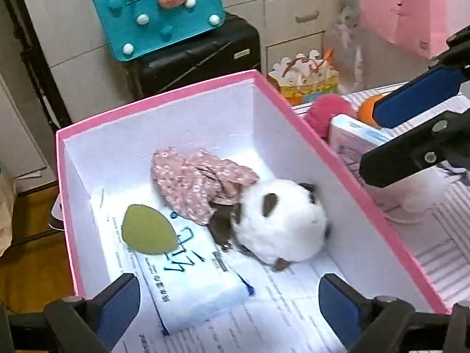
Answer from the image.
the round white plush toy at (280, 219) broader than 0.056 m
True or false?
true
Distance of the round white plush toy at (280, 219) relative to the black suitcase at (230, 47) (metres)?
0.712 m
Is the black suitcase at (230, 47) nearer the camera than the round white plush toy at (280, 219), or is it the reverse?
the round white plush toy
